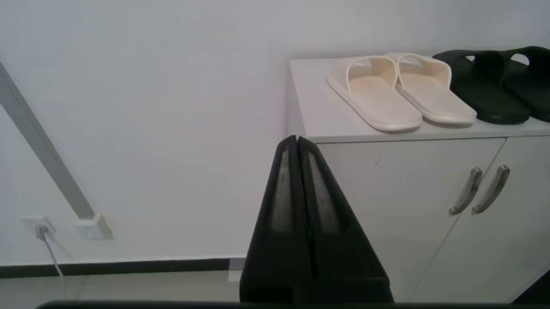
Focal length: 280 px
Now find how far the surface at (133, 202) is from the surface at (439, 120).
594 millimetres.

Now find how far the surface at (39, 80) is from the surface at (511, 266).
825 millimetres.

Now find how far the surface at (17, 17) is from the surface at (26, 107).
148 millimetres.

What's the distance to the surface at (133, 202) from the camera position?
609 millimetres.

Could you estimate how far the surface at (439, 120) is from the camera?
270 millimetres.

